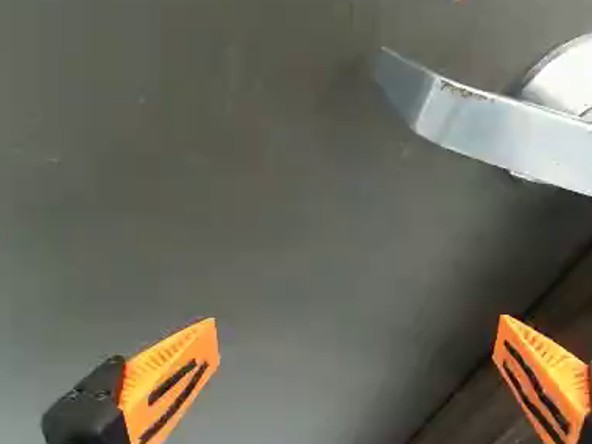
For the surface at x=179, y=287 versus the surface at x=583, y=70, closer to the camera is the surface at x=583, y=70.
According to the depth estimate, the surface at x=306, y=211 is 205 mm from the camera.
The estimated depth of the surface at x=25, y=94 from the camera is 186 mm.
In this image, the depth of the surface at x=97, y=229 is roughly 225 mm.
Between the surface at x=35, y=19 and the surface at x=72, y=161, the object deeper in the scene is the surface at x=72, y=161.
